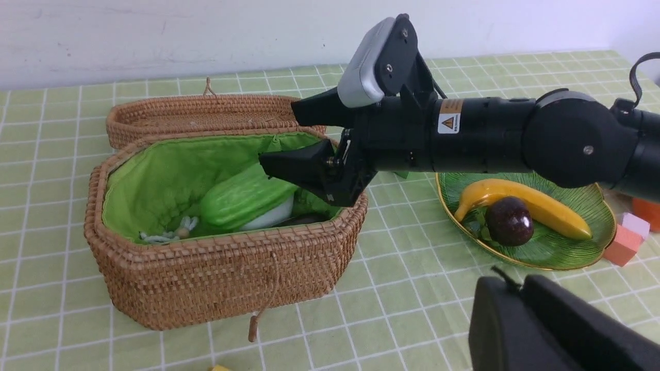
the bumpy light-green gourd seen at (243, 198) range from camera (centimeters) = 50.6
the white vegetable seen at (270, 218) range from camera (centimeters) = 51.8
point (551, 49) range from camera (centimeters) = 103.5
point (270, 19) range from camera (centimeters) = 75.2
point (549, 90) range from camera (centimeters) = 94.5
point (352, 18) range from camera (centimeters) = 80.1
